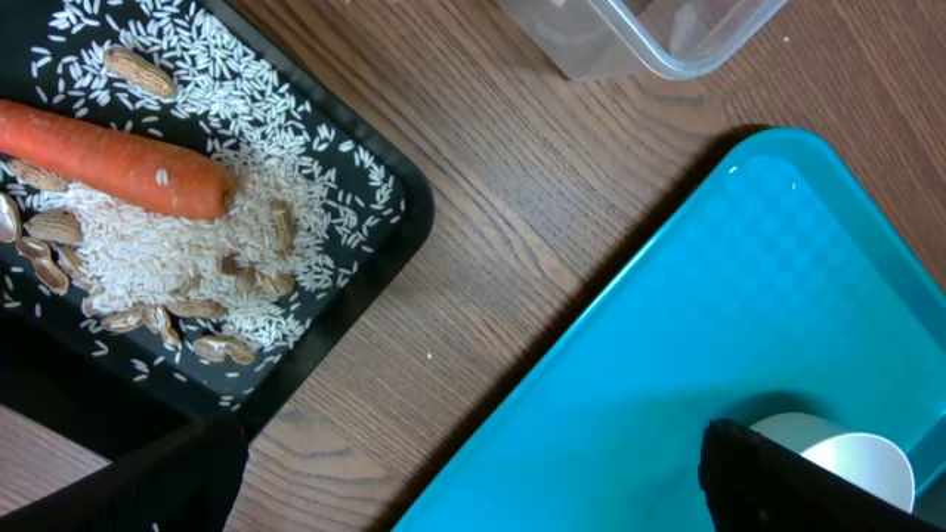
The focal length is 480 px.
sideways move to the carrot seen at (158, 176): Left by 12.9cm
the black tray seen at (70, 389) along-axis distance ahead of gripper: 10.3cm
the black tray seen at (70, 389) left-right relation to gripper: Left
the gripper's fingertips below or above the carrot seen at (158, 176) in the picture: Below
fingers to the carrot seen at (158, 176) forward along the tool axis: 12.1cm
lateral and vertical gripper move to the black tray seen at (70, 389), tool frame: Left by 18.8cm / down by 7.7cm
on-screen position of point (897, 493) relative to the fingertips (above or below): Below
